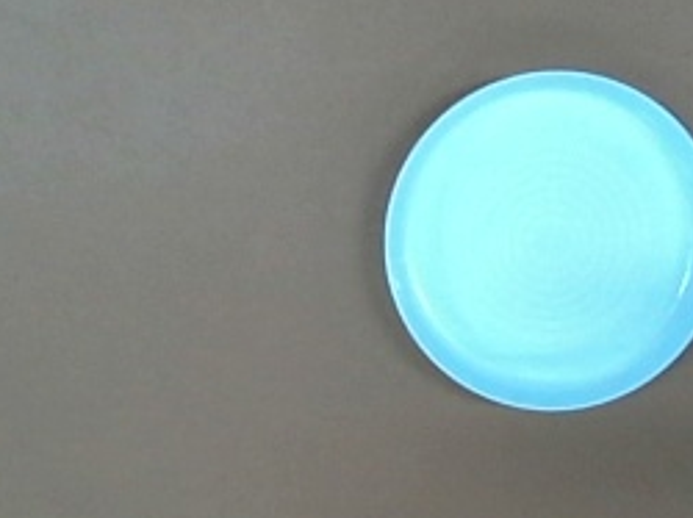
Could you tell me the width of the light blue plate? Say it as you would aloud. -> Nineteen centimetres.
